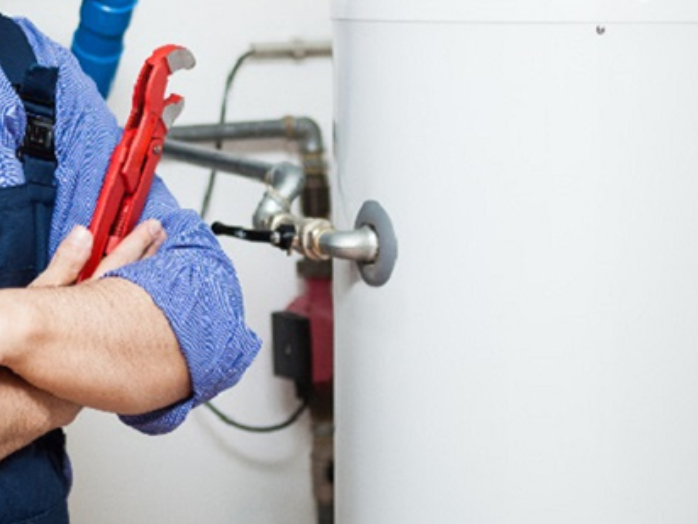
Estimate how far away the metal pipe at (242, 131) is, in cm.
193.0
